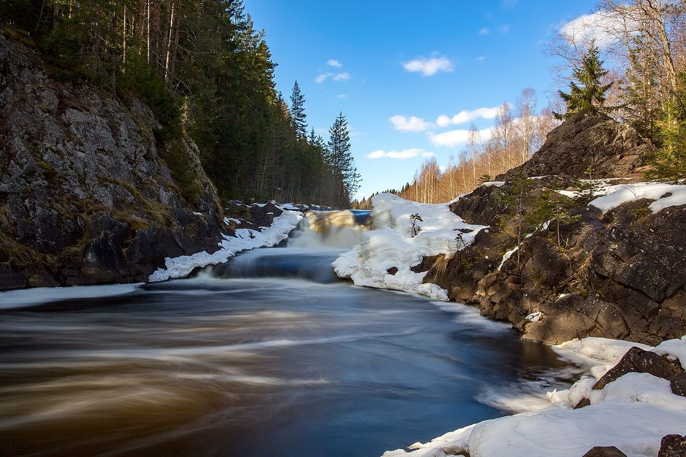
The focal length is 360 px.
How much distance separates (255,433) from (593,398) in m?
3.39

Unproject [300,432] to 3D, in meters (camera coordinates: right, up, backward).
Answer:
(-0.47, -2.23, -3.97)

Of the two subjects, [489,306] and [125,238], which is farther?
[125,238]

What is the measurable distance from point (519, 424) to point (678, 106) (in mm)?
10269

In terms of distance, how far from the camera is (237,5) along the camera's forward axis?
104 ft

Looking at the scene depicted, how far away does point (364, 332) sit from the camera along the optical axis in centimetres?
834

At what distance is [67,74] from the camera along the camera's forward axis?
1320 cm

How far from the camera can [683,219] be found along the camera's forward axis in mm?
6805

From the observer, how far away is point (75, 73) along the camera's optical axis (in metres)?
13.4

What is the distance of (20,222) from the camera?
10164 mm

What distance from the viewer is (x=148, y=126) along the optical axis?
15945mm

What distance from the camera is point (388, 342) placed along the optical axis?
7719 millimetres

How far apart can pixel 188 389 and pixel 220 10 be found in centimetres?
2691

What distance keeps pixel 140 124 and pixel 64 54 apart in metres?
3.24

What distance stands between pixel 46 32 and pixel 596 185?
19088mm

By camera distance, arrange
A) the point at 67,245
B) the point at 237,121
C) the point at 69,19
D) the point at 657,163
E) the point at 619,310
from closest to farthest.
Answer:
the point at 619,310 → the point at 657,163 → the point at 67,245 → the point at 69,19 → the point at 237,121

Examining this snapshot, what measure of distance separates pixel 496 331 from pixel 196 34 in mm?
22016

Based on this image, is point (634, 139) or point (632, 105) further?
point (632, 105)

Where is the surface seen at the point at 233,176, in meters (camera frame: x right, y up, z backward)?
(-8.34, 3.98, -27.81)

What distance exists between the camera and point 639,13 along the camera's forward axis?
11625mm

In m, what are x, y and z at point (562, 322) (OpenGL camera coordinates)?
(4.24, -1.82, -7.02)

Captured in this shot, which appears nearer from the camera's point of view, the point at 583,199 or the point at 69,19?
the point at 583,199

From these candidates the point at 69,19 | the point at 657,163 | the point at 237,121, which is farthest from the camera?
the point at 237,121
